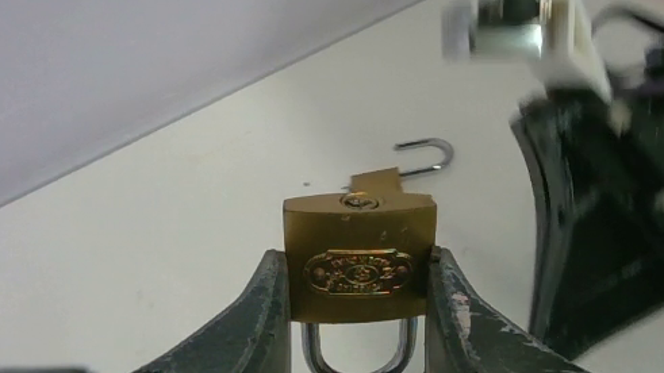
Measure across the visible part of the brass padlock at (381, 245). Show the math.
Real span: about 3.5 cm
Edges: (286, 249), (433, 243)
Span in the image = sqrt((433 - 286)^2 + (249 - 243)^2) = 147 px
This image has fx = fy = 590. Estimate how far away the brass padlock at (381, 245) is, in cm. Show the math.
Depth = focal length * real span / span in the image = 590 * 3.5 / 147 = 14.0 cm
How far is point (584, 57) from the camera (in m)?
0.23
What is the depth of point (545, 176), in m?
0.26
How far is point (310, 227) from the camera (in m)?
0.14
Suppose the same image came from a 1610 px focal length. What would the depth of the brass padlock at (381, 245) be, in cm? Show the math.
Depth = focal length * real span / span in the image = 1610 * 3.5 / 147 = 38.3 cm
